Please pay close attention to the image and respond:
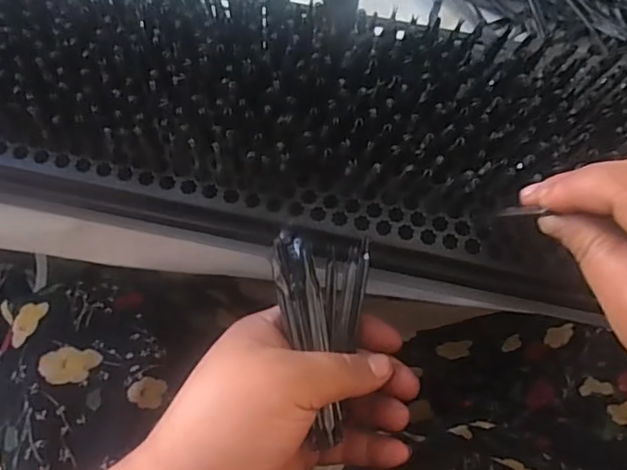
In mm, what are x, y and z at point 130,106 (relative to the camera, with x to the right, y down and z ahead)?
(-92, -64, 288)

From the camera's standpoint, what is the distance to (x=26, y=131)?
30.9 cm

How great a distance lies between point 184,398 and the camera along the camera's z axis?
0.25m

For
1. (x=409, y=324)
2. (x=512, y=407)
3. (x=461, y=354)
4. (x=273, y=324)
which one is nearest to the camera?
(x=273, y=324)

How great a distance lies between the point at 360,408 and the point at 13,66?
9.89 inches

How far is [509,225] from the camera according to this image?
30.1 centimetres

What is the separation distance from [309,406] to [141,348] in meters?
0.22

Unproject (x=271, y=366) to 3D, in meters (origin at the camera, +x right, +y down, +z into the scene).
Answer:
(-0.018, 0.058, 0.249)

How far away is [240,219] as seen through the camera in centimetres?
30.9

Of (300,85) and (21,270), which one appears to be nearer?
(300,85)

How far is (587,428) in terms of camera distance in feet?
1.50

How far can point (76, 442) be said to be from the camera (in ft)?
1.27

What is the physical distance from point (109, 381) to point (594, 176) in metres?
0.35

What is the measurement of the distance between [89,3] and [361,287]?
8.25 inches

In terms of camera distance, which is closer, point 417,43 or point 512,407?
point 417,43

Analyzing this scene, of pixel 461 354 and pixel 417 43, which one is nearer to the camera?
pixel 417 43

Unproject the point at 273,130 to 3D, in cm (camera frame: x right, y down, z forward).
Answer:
(-2.0, -5.1, 28.2)

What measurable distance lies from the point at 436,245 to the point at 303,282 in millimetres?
73

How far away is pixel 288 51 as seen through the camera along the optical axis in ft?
0.98

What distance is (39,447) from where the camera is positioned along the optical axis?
0.38 meters

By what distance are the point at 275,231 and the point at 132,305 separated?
214mm

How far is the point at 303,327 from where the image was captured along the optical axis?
286 mm

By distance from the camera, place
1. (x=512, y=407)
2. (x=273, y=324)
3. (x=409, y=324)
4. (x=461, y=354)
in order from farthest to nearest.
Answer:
(x=409, y=324), (x=461, y=354), (x=512, y=407), (x=273, y=324)
